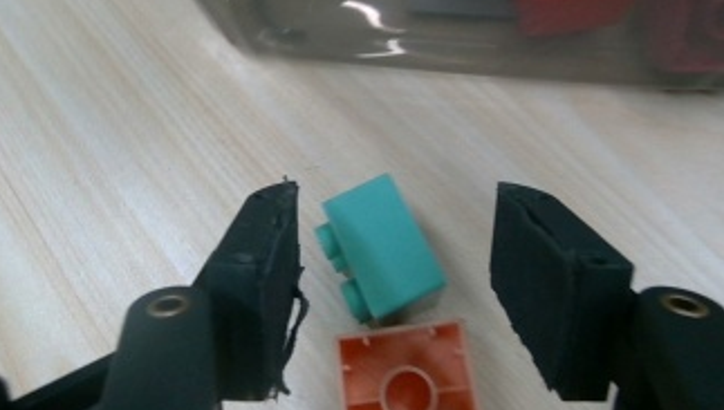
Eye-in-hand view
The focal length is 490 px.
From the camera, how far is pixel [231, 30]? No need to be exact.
160 mm
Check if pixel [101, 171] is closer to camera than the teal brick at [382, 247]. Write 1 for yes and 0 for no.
0
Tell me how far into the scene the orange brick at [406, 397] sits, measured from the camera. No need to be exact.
117 mm
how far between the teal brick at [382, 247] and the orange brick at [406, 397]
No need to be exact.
36 mm
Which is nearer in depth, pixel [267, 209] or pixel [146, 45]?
Pixel [267, 209]
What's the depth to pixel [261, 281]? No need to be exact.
72 mm
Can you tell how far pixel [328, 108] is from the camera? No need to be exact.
169 mm
